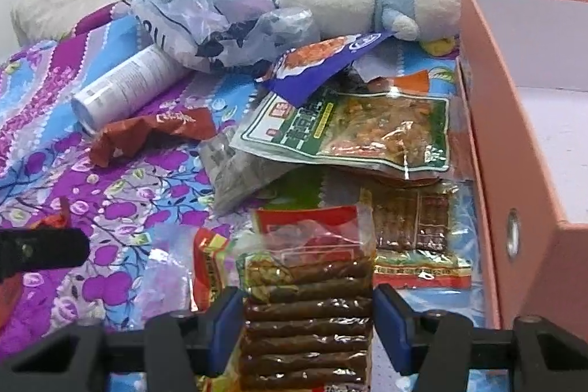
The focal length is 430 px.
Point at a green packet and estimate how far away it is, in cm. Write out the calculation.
Position in the image: (396, 134)
Endpoints: (250, 114), (448, 141)
Size in pixels = sqrt((448 - 250)**2 + (141 - 114)**2) = 200 px
Physical size ~ 14.6 cm
Depth = focal length * physical size / size in pixels = 430 * 14.6 / 200 = 31.4 cm
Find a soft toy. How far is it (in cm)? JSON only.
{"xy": [412, 1], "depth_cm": 41.4}
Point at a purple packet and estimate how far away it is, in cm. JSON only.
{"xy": [303, 68], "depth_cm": 35.0}
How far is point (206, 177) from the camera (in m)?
0.36
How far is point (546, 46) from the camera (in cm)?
35.4
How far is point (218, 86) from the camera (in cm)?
46.3
